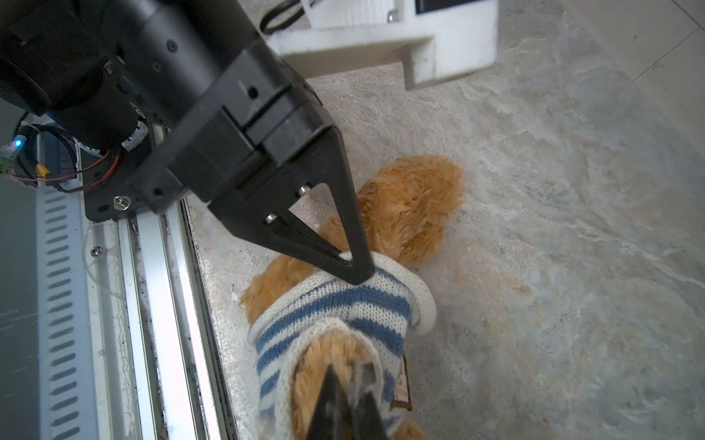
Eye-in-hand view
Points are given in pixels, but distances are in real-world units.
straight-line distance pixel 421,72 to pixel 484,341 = 25.5 cm.
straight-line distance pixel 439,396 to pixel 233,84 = 27.7 cm.
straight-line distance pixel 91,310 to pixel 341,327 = 26.2 cm.
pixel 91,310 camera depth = 23.1 cm.
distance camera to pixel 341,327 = 11.4 cm.
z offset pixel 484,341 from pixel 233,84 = 18.2 cm.
